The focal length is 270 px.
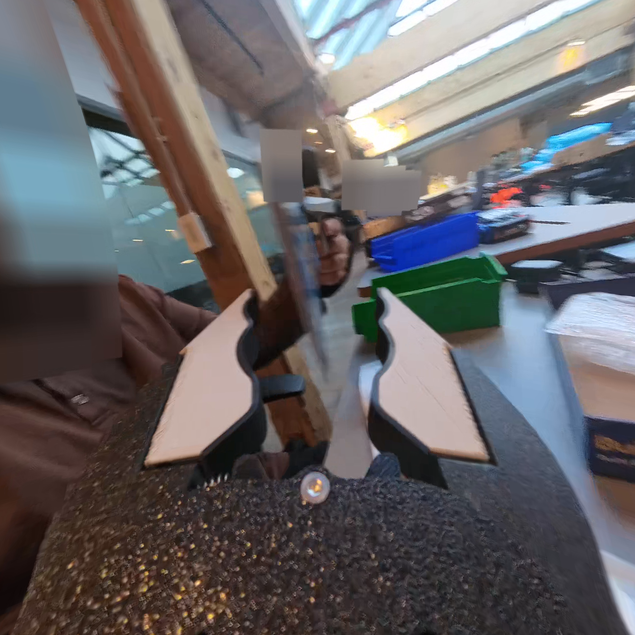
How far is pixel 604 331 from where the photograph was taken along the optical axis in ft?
0.958

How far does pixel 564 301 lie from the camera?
0.438 metres

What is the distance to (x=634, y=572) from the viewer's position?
157 millimetres

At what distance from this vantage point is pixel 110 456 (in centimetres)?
6.0

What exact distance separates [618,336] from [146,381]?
0.578 metres

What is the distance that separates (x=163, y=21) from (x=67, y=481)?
4.062 ft

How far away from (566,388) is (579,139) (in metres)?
3.841

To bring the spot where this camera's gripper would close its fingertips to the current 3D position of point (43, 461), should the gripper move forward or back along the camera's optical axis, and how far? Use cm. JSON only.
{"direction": "forward", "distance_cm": 10.7}

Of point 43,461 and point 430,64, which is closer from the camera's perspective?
point 43,461

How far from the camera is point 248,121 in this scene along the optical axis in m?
4.458

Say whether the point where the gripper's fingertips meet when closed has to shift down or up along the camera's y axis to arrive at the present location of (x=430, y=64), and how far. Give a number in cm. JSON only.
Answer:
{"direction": "up", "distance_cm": 402.8}

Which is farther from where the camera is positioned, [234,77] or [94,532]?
[234,77]

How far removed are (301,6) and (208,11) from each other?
78.61 inches

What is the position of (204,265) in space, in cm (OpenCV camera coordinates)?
(-41.3, -18.9, 97.1)

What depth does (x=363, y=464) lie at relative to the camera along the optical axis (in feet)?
1.037

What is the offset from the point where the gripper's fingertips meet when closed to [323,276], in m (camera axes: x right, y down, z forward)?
(0.008, -0.041, 0.207)

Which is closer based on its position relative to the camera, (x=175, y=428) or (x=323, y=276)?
(x=175, y=428)

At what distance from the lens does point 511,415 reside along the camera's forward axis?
71 mm

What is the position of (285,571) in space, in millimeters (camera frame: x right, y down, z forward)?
(-5, 39, 41)

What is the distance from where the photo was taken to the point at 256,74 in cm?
394.7

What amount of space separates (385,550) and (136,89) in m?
1.170

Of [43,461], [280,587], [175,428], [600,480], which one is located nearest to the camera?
[280,587]

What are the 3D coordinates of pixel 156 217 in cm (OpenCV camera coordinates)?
(-158.1, -98.8, 262.4)

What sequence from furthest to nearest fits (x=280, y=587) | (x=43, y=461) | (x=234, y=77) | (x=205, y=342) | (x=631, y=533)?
(x=234, y=77) → (x=43, y=461) → (x=631, y=533) → (x=205, y=342) → (x=280, y=587)

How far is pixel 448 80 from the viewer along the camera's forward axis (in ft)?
15.679

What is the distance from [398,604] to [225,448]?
0.044m

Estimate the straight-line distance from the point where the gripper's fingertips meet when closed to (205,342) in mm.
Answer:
74
